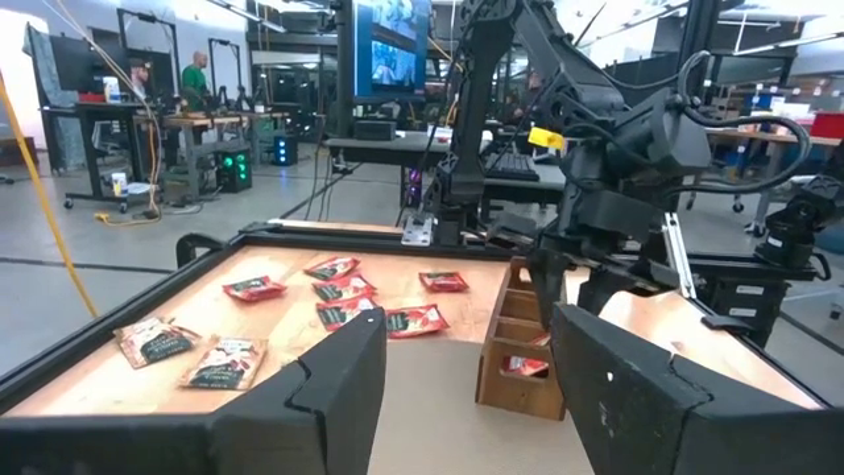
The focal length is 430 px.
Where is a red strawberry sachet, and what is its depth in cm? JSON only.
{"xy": [338, 265], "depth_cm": 68.9}
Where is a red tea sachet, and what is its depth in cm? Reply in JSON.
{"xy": [438, 281], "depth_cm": 63.9}
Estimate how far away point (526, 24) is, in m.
0.508
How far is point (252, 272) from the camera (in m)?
0.649
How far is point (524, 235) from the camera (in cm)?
39.5
